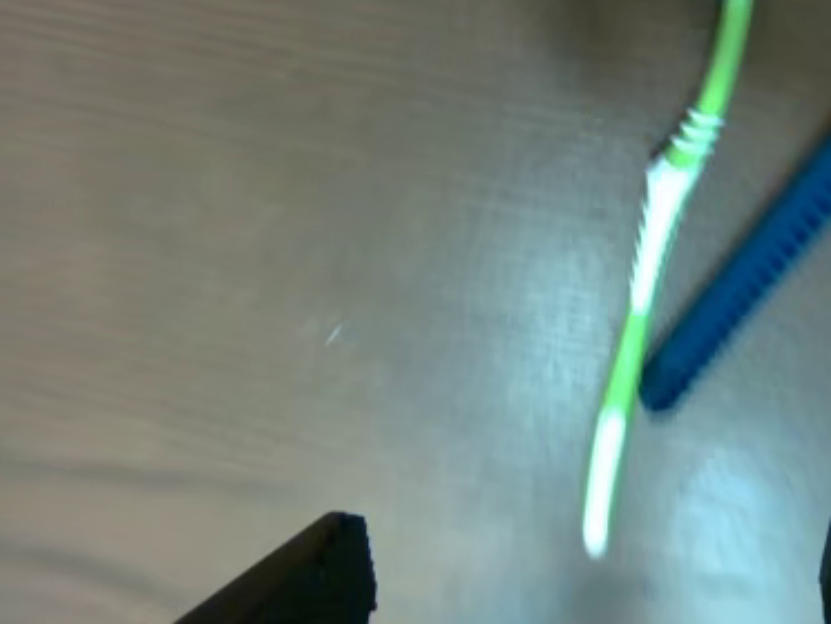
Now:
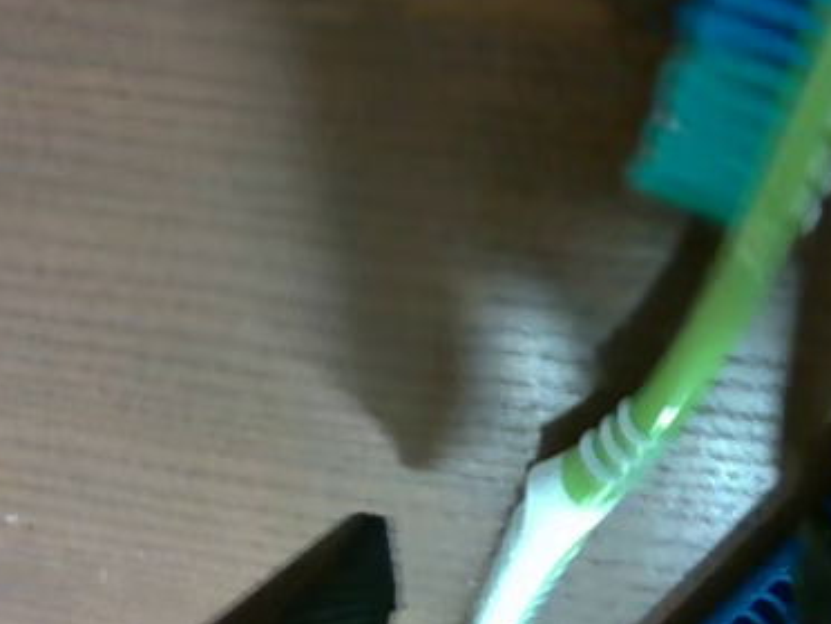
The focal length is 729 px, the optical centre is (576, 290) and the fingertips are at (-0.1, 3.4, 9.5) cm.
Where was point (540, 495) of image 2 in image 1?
[656, 173]
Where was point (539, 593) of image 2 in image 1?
[667, 232]
